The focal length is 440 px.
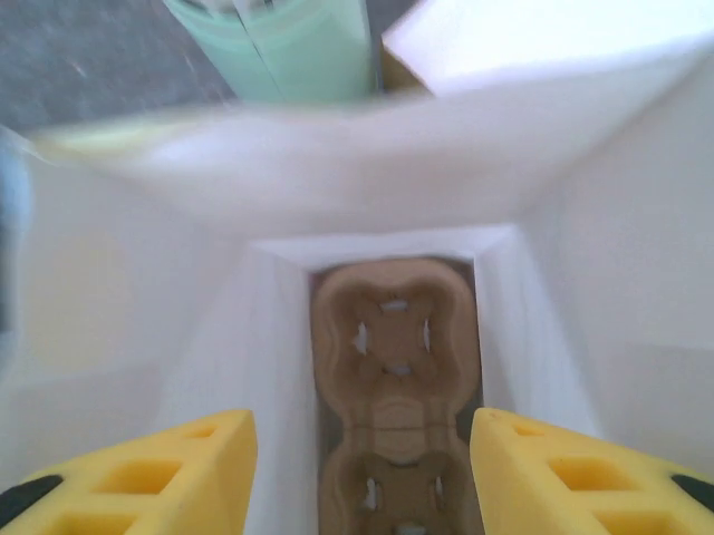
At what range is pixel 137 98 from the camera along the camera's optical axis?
0.370m

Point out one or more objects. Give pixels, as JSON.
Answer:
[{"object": "brown cardboard cup carrier", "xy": [393, 334]}]

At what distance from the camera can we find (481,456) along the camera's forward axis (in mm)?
87

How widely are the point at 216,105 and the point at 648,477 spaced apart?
37.6 centimetres

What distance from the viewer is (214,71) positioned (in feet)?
1.198

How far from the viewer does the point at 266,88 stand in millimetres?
254

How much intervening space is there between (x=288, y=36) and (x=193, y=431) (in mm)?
192

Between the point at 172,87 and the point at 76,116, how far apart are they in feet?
0.294

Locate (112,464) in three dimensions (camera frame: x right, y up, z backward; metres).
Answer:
(-0.039, -0.032, -0.068)

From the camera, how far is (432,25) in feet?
0.965

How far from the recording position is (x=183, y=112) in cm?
36.3

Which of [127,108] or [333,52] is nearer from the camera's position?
[333,52]

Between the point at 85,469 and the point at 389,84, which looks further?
the point at 389,84

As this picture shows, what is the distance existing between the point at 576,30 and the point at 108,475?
33.9cm

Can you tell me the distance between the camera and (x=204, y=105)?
36.2 centimetres

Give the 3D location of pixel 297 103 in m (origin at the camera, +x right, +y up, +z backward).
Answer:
(-0.040, 0.101, -0.273)

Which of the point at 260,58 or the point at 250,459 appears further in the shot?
the point at 260,58

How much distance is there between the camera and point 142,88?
0.370 meters
